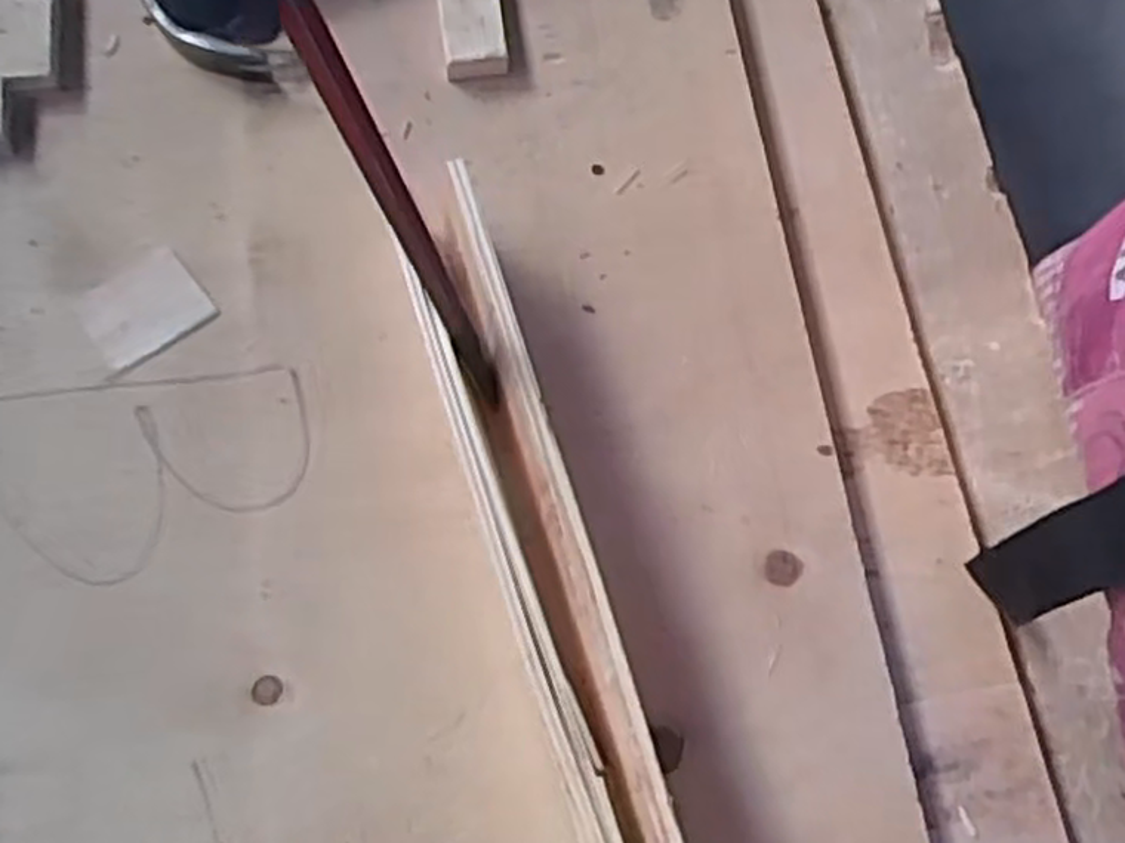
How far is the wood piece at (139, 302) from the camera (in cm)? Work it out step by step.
Opposite edges: (92, 342), (194, 278)
Actual size ≈ 5.5 cm
Apparent size = sqrt((194 - 92)^2 + (342 - 278)^2) = 120 px
Focal length ≈ 1050 px
Distance from the camera = focal length * actual size / apparent size = 1050 * 5.5 / 120 = 48.1 cm
